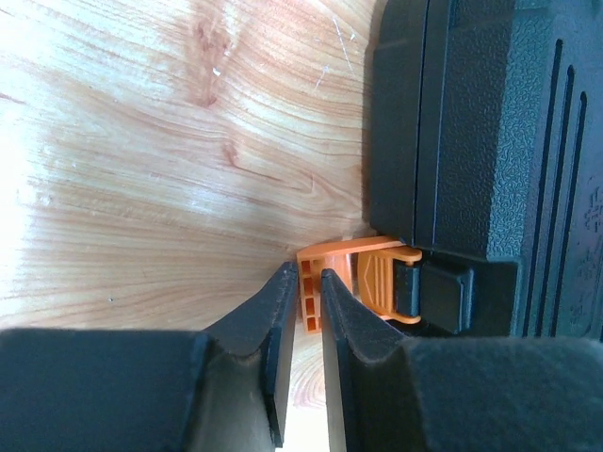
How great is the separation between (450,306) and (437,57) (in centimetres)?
8.7

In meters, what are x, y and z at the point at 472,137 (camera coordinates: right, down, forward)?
(0.052, -0.029, 0.115)

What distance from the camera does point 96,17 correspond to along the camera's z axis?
98 mm

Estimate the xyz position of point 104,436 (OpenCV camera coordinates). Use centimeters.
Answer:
(-1.6, 1.6, 2.8)

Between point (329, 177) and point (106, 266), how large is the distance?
0.088 meters

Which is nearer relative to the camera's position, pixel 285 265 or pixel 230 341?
pixel 230 341

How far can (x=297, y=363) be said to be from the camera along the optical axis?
0.164 meters

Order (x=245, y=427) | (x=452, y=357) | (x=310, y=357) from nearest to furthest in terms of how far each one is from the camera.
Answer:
(x=452, y=357), (x=245, y=427), (x=310, y=357)

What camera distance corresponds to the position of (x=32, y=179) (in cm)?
9.8

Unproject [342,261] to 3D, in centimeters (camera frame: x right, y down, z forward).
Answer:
(1.5, 1.3, 15.4)

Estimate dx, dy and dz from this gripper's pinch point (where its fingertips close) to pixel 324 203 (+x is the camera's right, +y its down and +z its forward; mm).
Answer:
(8, -29, 5)

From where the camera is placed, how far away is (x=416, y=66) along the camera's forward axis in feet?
0.413

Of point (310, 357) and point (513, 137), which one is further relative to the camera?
point (310, 357)

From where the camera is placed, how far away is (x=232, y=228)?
133 millimetres

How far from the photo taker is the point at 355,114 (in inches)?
6.03

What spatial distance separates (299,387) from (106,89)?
0.140 metres

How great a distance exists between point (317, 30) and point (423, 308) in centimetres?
11.4

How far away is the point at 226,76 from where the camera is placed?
0.395 ft

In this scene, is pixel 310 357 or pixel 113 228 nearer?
pixel 113 228

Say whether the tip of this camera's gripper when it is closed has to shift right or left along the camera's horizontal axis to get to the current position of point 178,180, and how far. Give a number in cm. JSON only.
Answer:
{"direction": "left", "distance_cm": 4.1}

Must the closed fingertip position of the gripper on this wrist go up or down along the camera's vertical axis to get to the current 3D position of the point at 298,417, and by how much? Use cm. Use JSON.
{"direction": "down", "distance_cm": 7.0}

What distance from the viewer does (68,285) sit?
0.353ft

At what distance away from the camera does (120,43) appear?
0.102 meters

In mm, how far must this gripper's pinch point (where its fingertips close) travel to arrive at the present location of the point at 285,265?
11

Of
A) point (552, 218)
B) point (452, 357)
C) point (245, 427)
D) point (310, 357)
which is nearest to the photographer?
point (452, 357)

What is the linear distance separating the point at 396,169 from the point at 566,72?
0.060 m

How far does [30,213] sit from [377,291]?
123mm
